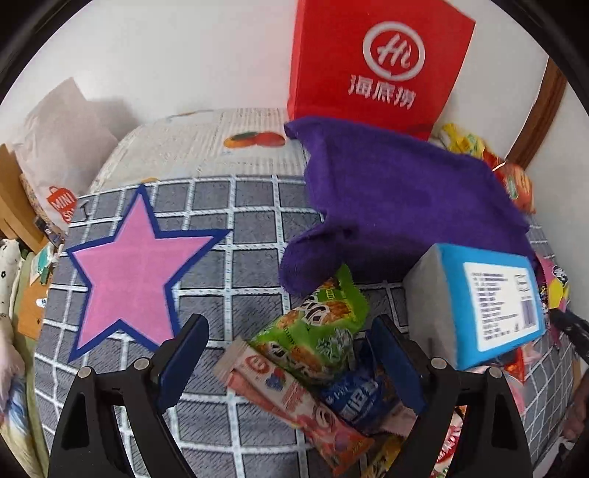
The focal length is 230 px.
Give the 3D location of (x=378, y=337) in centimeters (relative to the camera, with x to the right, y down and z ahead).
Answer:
(4.3, 4.0, 9.9)

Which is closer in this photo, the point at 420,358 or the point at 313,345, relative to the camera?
the point at 420,358

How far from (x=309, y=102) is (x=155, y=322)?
296 mm

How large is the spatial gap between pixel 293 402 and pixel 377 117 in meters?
0.333

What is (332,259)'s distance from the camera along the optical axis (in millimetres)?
151

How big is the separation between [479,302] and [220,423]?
0.621 ft

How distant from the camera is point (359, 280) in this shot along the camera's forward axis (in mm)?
175

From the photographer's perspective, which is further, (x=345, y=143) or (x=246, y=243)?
(x=345, y=143)

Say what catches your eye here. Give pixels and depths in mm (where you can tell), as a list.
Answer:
- white store bag [55, 154]
- red paper carrier bag [376, 63]
- green packet [313, 324]: 109 mm
- grey checked cloth [254, 228]: 193 mm

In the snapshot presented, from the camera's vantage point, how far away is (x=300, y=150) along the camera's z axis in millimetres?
264

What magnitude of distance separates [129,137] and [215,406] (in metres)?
0.411

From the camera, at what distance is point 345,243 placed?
0.149 meters

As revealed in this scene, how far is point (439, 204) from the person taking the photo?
239 millimetres

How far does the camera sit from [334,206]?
0.164 metres

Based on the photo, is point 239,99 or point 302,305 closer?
point 302,305

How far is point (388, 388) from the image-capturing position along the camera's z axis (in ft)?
0.379

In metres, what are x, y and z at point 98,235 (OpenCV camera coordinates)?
(-0.200, -0.021, 0.172)

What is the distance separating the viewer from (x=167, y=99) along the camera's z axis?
0.937 ft
